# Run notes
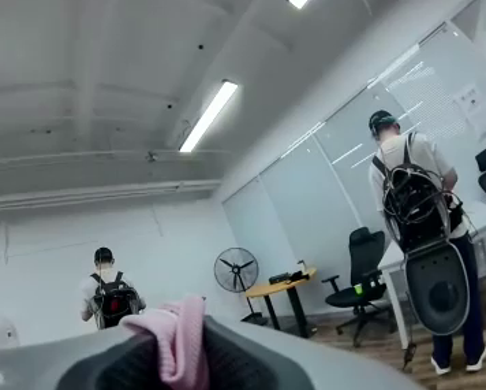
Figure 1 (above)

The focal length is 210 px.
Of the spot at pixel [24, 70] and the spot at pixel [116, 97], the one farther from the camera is the spot at pixel [116, 97].
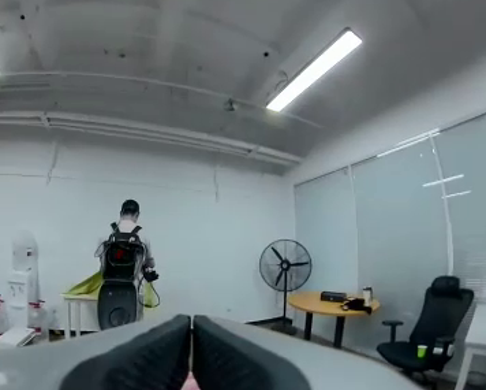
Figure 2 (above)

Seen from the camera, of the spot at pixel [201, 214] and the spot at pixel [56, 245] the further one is the spot at pixel [201, 214].
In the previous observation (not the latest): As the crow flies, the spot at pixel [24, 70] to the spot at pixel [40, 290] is 2.9 m.
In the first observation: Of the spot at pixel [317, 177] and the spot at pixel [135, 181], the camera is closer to the spot at pixel [317, 177].
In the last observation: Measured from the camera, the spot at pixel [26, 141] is 2.0 m away.
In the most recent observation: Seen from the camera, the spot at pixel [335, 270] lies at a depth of 2.8 m.
